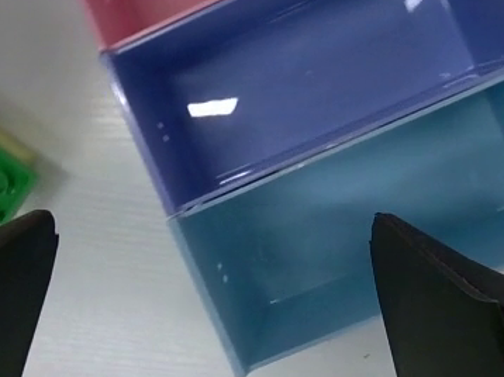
Relative to the light blue box at (403, 201), is the camera's pointing error a leftward one?
Options: yes | no
yes
If someone blew on the light blue box at (403, 201) from the side facing the middle of the photo, which way would it drift in the image, right or left?
Options: left | right
right
